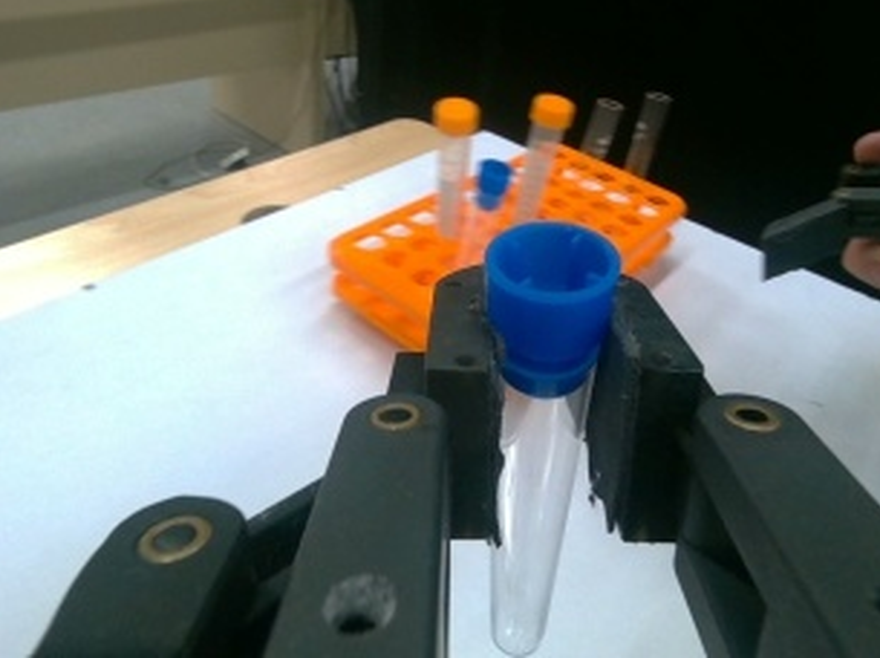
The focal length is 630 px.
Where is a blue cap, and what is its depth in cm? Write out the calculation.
Pixel: (549, 261)
Endpoints: (552, 223), (552, 396)
Span in the image = 396 - 223 = 173 px
Physical span: about 2.5 cm
Depth = focal length * physical span / span in the image = 630 * 2.5 / 173 = 9.1 cm
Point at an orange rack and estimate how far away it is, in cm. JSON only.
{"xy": [390, 255], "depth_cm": 35.5}
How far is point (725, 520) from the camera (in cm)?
6.3
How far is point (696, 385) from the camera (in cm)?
7.6
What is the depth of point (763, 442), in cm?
6.6
